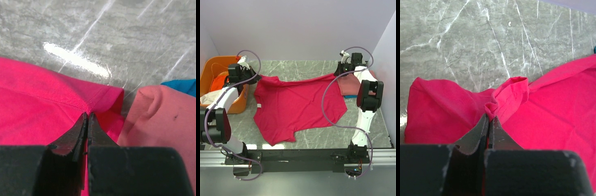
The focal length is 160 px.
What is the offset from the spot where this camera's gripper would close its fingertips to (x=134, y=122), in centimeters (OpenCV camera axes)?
(4.6, 0.7, 1.6)

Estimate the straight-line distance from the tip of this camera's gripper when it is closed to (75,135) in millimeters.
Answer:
57

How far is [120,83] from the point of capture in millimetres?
202

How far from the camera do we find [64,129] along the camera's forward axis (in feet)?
0.74

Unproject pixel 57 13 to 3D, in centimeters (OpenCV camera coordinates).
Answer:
(-5.7, -11.9, 22.3)

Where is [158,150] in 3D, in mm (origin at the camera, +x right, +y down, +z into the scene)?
(13, 11, 34)

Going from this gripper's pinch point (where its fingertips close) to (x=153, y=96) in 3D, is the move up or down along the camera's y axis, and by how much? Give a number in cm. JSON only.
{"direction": "up", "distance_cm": 1.9}

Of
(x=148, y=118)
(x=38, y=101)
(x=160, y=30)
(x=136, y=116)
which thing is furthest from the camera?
(x=38, y=101)

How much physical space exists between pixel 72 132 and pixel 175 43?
0.16m

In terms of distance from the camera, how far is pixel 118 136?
0.18m

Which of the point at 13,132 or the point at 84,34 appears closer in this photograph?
the point at 84,34

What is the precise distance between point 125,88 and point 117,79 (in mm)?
15

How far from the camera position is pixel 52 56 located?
228 mm

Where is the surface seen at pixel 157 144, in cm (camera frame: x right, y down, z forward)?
(5.3, 4.1, 14.3)

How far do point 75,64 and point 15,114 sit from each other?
126mm

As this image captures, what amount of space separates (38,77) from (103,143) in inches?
5.98

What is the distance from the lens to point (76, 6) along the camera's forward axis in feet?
0.70

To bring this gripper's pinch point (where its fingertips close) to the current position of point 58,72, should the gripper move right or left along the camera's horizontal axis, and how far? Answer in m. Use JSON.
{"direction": "left", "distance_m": 0.048}

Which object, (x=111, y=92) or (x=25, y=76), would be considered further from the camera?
(x=25, y=76)

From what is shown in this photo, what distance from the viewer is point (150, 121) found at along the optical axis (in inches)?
5.58

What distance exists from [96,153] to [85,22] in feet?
0.69

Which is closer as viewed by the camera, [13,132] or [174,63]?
[174,63]

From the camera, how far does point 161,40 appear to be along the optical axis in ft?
0.61

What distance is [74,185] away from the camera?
6.7 centimetres

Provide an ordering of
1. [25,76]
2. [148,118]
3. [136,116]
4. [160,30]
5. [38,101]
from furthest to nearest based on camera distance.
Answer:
1. [38,101]
2. [25,76]
3. [160,30]
4. [136,116]
5. [148,118]

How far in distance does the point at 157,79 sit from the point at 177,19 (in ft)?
0.23

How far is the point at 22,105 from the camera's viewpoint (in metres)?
0.24
